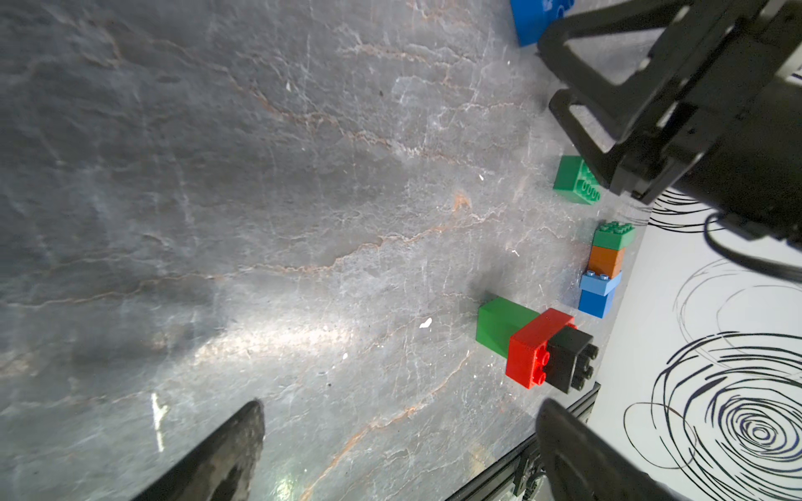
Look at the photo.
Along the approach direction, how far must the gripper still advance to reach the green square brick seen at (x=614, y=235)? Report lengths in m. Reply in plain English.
Looking down the gripper's axis, the fingertips are behind the green square brick seen at (x=614, y=235) by 0.277 m.
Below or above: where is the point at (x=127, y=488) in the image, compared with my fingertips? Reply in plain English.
The point at (x=127, y=488) appears below the fingertips in the image.
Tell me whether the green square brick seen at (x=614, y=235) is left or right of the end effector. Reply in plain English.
Measured against the claw, the green square brick seen at (x=614, y=235) lies right.
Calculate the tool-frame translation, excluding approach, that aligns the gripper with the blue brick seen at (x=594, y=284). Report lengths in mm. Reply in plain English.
The sideways and vertical offset from the gripper's axis to the blue brick seen at (x=594, y=284) is 270 mm right and 121 mm down.
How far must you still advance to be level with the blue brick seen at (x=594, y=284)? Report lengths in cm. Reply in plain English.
In the pointing direction, the distance still to close between the jaws and the blue brick seen at (x=594, y=284) is 26.2 cm.
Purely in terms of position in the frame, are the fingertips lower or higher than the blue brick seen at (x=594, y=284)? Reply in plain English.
The fingertips are lower in the frame.
